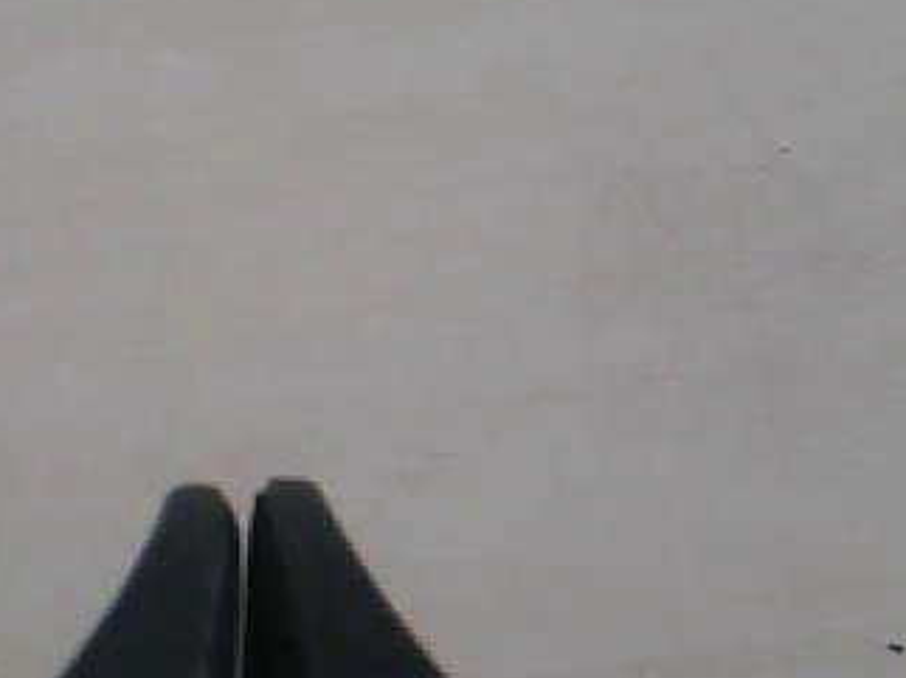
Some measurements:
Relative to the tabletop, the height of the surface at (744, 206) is 0.0 centimeters.
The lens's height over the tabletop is 26.4 centimeters.
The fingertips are 16.6 centimeters off the tabletop.
